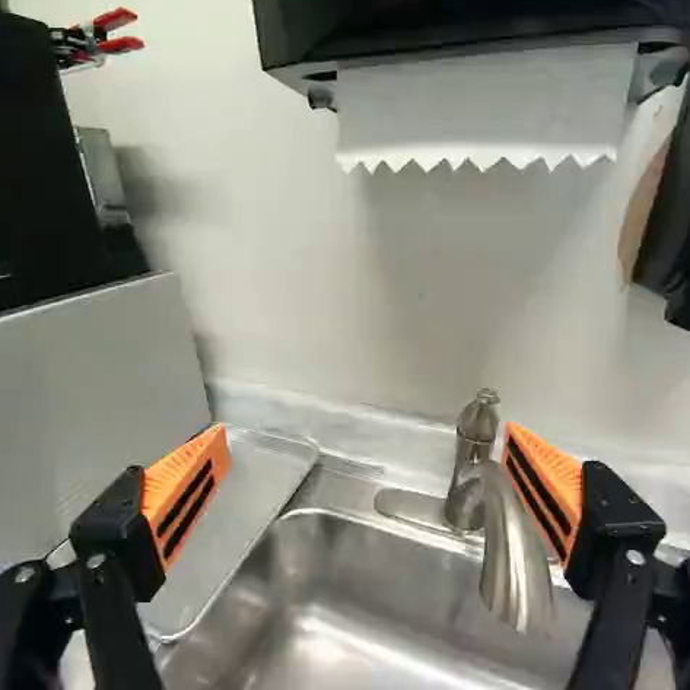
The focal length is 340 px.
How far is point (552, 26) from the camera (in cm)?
17.6
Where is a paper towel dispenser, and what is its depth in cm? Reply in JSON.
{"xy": [495, 22], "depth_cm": 18.1}
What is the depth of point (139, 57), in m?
0.467
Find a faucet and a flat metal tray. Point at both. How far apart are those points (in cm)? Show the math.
Faucet: at (515, 550), depth: about 24.0 cm
Flat metal tray: at (242, 518), depth: about 47.6 cm
Offset across the image: about 28.8 cm
Depth offset = 47.6 - 24.0 = 23.6 cm
Total distance = sqrt(offset across the image^2 + depth offset^2) = sqrt(28.8^2 + 23.6^2) = 37.2 cm
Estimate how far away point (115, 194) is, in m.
0.455
